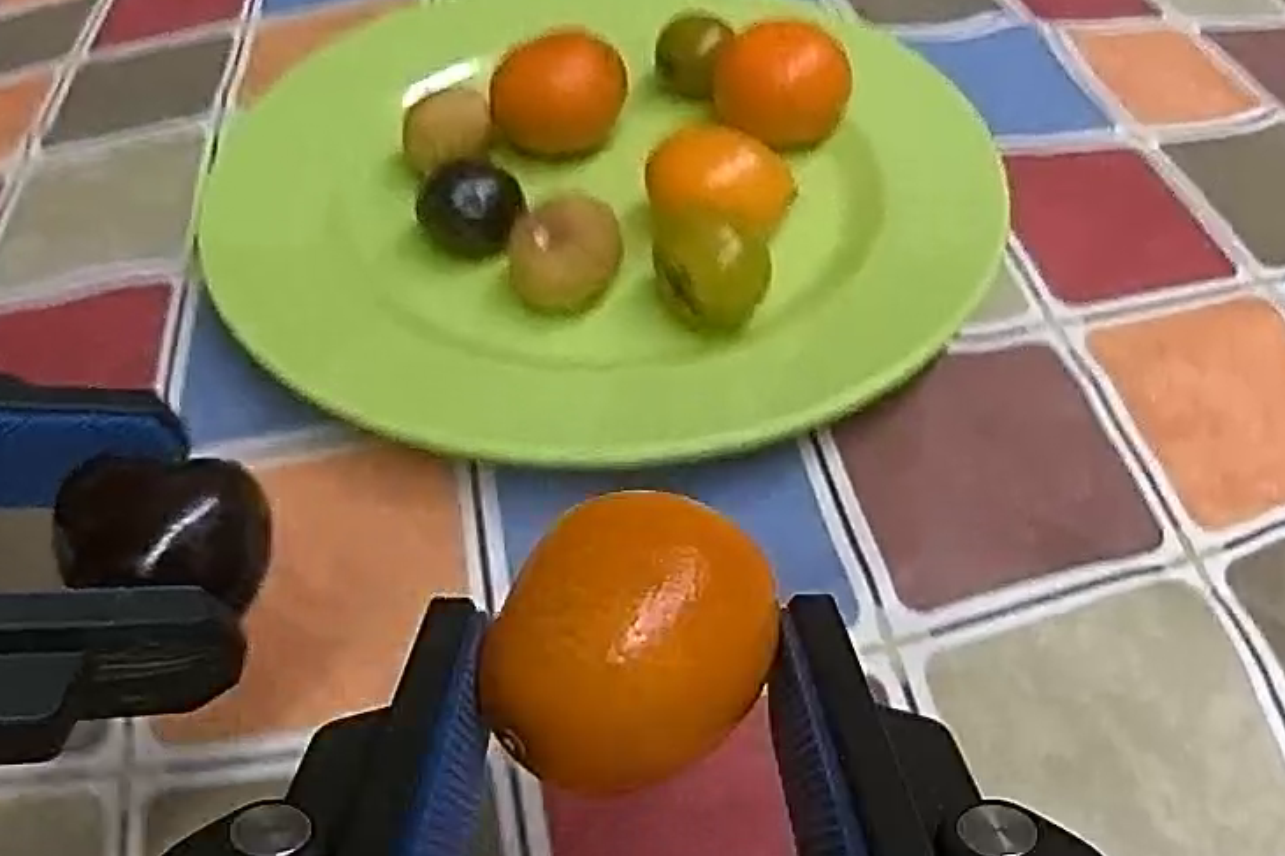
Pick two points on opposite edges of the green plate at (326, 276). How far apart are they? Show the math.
Actual size ~ 21.6 cm
Opposite edges: (199, 218), (1006, 218)
Size in the image = 1006 - 199 = 807 px
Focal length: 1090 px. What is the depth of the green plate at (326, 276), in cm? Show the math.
Distance = focal length * actual size / size in the image = 1090 * 21.6 / 807 = 29.2 cm
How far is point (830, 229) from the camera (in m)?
0.29
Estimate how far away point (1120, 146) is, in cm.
33.4
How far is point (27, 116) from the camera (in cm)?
36.5
